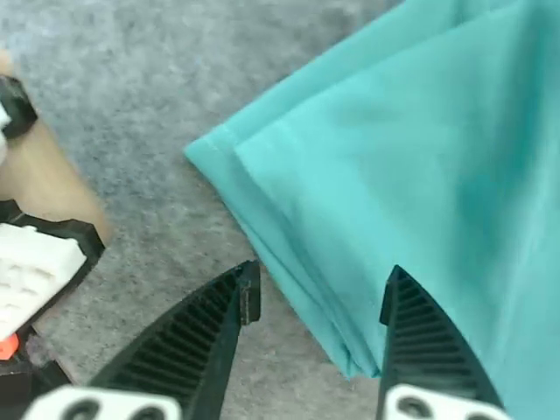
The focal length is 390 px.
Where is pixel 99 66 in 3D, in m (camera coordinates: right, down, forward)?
(-0.056, -0.043, 0.118)

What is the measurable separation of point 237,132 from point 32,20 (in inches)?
2.56

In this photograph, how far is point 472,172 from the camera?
0.437ft

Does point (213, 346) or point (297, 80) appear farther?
point (297, 80)

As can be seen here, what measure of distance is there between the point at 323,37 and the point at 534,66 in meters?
0.062

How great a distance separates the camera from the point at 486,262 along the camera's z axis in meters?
0.147

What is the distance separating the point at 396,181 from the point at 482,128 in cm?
3.1

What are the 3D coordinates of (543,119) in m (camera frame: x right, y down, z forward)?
(0.078, -0.028, 0.121)

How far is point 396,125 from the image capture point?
0.397ft

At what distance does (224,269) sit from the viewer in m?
0.156

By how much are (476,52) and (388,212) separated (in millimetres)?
54

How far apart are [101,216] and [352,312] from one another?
0.338 feet

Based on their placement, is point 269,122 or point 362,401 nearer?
point 269,122

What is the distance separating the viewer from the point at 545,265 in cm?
14.8

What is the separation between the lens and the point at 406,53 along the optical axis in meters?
0.117

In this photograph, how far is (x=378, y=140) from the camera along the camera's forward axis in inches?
4.83

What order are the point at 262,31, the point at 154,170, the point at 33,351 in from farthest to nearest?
the point at 33,351 > the point at 154,170 > the point at 262,31

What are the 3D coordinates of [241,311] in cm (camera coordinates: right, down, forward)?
(-1.4, 3.0, 11.8)

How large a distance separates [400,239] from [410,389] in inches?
2.67

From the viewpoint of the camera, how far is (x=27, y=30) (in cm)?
11.2

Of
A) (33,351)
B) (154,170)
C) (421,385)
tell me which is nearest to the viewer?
(421,385)

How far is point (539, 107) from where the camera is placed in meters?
0.120

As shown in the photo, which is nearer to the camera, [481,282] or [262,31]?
[262,31]
